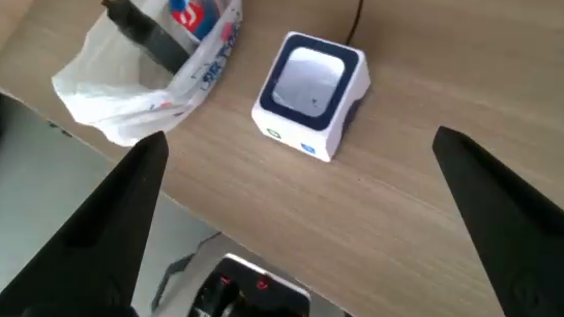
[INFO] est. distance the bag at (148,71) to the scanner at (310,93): 27 cm
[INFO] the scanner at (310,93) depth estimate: 36 cm
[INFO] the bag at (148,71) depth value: 50 cm
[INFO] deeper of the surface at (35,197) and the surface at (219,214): the surface at (35,197)
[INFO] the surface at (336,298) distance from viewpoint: 35 cm
